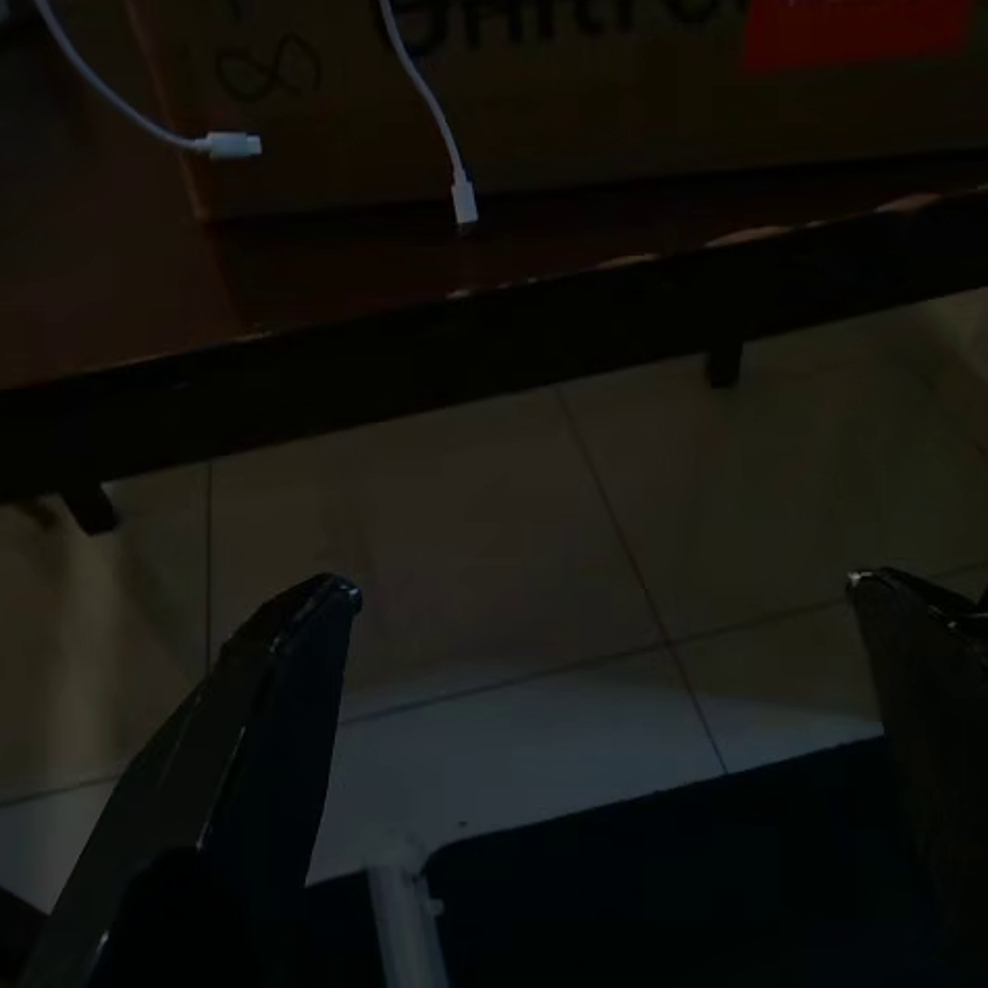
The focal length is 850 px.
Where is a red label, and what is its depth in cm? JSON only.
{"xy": [795, 26], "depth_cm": 35.7}
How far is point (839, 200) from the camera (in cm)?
39.5
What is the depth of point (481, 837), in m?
0.908
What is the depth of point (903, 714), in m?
0.096
